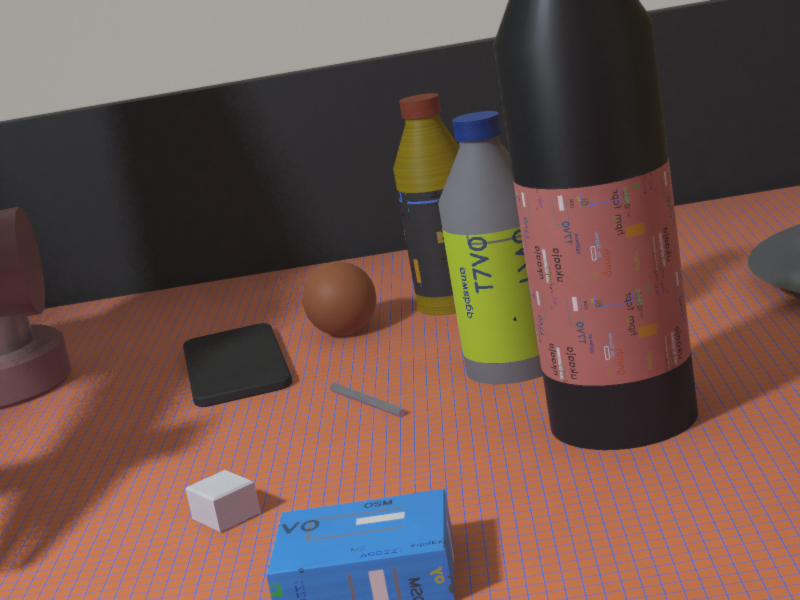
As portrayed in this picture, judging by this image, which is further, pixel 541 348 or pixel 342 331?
pixel 342 331

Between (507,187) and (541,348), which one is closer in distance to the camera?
(541,348)

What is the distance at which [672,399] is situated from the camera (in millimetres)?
814

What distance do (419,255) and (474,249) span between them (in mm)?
183

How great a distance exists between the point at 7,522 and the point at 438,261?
38.8 centimetres

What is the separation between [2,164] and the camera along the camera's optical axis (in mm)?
1303

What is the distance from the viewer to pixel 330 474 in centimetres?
85.2

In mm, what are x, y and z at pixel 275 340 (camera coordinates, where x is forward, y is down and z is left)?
(1093, 31, 95)

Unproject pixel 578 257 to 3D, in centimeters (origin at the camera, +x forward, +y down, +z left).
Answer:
(78.4, -2.3, -9.8)

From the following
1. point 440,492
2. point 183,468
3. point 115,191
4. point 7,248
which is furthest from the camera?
point 115,191

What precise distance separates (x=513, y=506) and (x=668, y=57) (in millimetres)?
626

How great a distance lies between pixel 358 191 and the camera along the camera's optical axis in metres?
1.310

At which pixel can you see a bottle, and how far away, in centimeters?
(421, 197), 108.1 centimeters

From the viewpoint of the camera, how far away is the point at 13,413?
41.65 inches

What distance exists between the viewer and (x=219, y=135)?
1.295 metres

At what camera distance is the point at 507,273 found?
3.023 feet

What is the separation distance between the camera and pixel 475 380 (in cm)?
95.9

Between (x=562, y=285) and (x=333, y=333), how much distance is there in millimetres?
327
